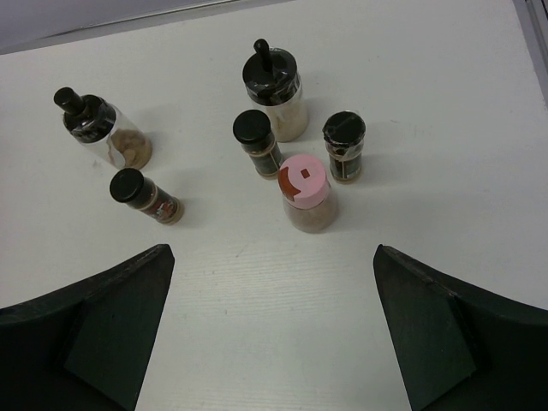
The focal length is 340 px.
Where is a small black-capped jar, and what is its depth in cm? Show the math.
Pixel: (145, 194)
Endpoints: (140, 211), (154, 182)
Apparent size = √((154 - 140)² + (211 - 182)²) = 32 px
True size ≈ 3.6 cm
Distance from the camera = focal length · true size / apparent size = 340 · 3.6 / 32 = 38.2 cm
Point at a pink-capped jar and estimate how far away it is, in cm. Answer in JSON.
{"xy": [306, 194], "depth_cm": 31.6}
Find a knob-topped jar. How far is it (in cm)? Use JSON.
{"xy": [274, 86], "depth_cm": 35.8}
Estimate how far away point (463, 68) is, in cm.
43.8
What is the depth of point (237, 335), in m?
0.391
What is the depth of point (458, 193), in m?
0.391
